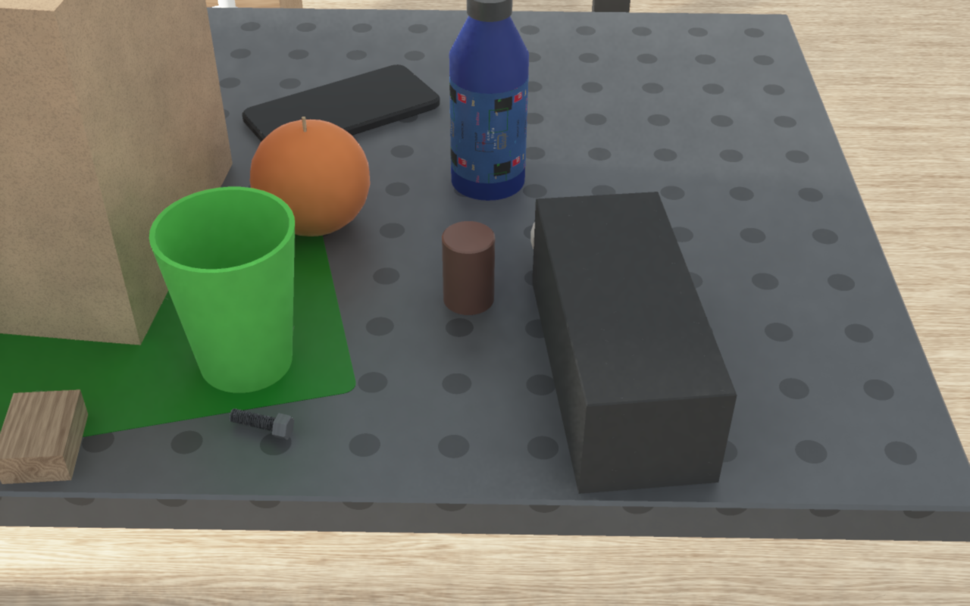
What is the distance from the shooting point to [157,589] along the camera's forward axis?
162.7 cm

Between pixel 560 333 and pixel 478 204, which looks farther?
pixel 478 204

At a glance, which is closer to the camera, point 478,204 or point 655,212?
point 655,212

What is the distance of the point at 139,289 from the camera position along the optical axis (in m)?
0.686

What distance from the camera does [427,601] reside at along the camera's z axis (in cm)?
161.4

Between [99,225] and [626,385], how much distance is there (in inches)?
12.02

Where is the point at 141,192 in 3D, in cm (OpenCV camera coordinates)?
(-20.4, -6.6, 67.8)

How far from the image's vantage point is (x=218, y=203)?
651 millimetres

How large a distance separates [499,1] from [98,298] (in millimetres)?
310

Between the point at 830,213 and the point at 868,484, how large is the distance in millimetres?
251

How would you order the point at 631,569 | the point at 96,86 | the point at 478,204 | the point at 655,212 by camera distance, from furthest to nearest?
1. the point at 631,569
2. the point at 478,204
3. the point at 655,212
4. the point at 96,86

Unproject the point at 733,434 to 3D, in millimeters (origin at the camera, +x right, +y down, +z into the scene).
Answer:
(140, 74, 643)

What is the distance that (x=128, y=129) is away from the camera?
0.652m

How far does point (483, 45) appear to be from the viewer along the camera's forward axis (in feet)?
2.438

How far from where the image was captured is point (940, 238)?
226.7 centimetres

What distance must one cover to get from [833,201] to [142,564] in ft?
3.987

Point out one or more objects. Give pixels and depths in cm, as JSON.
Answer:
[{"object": "cup", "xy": [235, 300], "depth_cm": 60.8}, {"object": "box", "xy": [628, 345], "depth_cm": 59.8}]

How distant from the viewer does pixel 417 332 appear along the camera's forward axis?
2.316 feet
